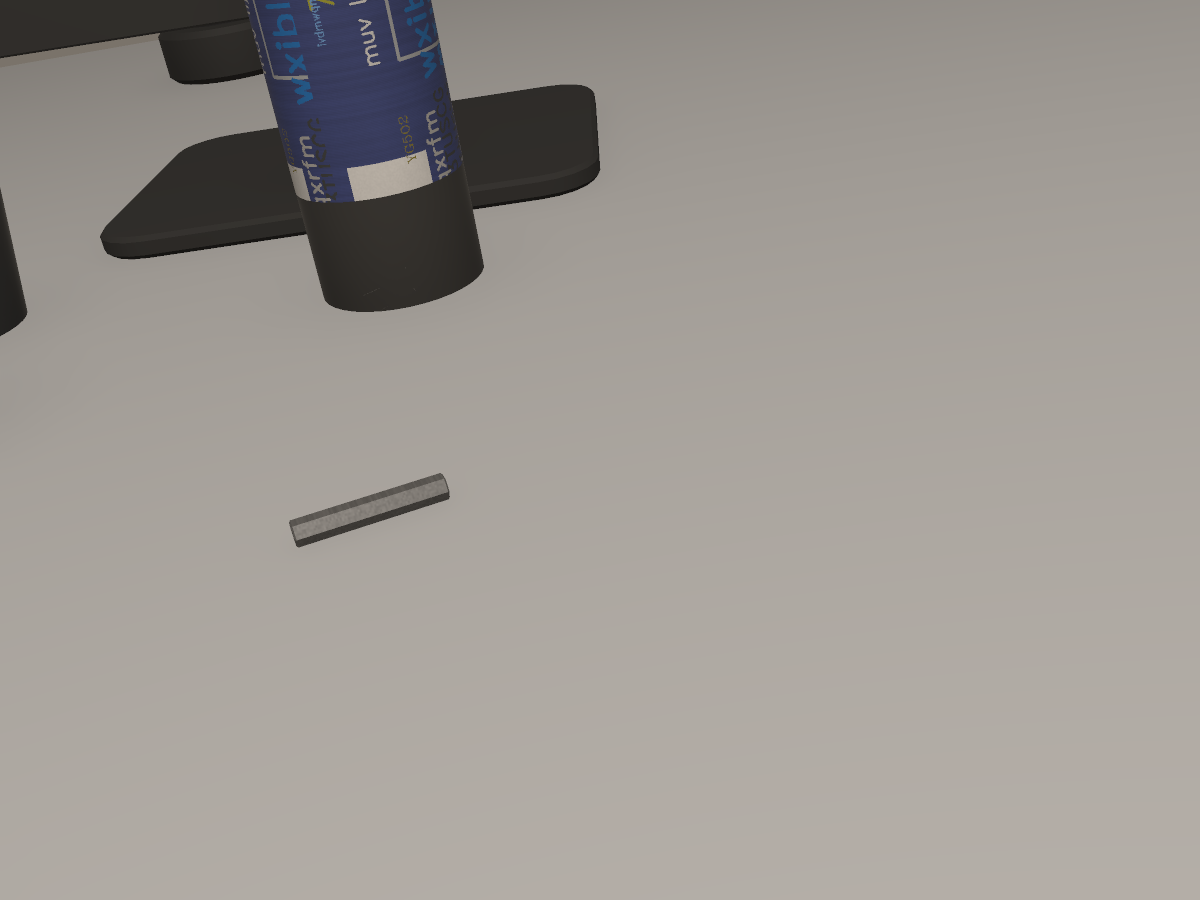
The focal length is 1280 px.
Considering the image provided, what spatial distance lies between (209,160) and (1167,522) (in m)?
0.513

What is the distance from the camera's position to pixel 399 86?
16.42 inches

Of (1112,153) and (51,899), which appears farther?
(1112,153)

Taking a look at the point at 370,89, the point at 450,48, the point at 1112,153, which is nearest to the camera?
the point at 370,89

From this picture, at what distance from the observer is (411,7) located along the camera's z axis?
414mm

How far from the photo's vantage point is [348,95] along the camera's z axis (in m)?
0.413

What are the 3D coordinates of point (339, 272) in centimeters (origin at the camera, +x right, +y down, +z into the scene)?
(-9.1, -6.2, 44.6)

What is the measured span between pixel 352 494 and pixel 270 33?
0.553 ft

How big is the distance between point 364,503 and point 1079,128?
1.145 ft

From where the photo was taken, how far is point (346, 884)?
0.214 meters

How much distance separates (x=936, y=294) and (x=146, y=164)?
0.478 metres

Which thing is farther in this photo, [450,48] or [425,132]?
[450,48]

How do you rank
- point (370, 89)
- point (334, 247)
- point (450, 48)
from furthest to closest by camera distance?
point (450, 48) > point (334, 247) > point (370, 89)

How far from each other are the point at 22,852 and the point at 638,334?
23.0 centimetres

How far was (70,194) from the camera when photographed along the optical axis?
66.4 centimetres

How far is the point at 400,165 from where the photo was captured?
42.7 centimetres

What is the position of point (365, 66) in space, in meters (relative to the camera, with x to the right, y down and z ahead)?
(-0.075, -0.122, 0.410)

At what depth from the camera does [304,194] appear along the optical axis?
439 millimetres

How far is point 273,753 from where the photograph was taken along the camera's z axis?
247 millimetres

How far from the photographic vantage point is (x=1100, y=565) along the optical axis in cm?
26.1

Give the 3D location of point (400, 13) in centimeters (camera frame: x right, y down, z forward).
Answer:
(-6.4, -14.0, 41.0)

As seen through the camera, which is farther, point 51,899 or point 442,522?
point 442,522

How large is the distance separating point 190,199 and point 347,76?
0.200 m
